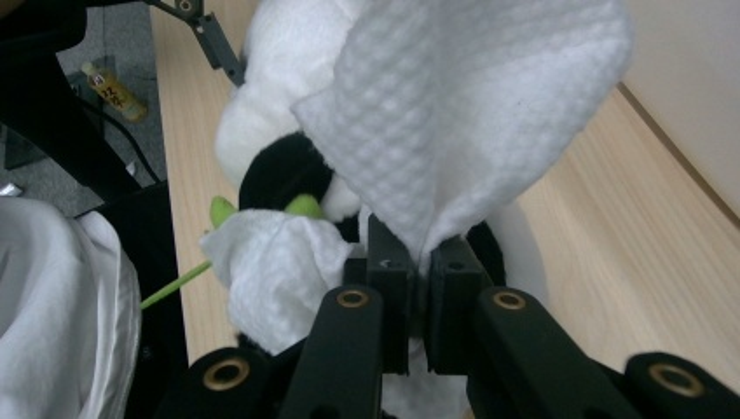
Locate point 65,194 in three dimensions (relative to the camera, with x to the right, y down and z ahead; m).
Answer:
(-0.905, -0.044, 1.119)

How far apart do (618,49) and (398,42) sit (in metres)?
0.046

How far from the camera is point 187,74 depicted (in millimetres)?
338

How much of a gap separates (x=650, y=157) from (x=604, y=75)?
0.233m

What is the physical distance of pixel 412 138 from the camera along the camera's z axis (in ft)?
0.260

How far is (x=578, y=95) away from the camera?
80mm

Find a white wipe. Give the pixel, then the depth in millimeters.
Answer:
(472,112), 84 millimeters

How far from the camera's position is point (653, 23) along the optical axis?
0.235 m

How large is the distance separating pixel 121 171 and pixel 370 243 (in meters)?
0.581

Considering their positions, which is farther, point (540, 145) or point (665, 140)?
point (665, 140)

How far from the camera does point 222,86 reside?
328 millimetres

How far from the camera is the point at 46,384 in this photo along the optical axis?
0.262m

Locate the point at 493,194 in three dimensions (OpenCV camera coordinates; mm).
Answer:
(28, -3, 87)

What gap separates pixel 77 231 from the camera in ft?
1.188

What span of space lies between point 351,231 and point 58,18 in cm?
37.6

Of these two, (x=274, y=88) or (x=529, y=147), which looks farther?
(x=274, y=88)

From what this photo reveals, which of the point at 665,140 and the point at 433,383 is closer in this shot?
the point at 433,383

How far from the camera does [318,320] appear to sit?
64mm
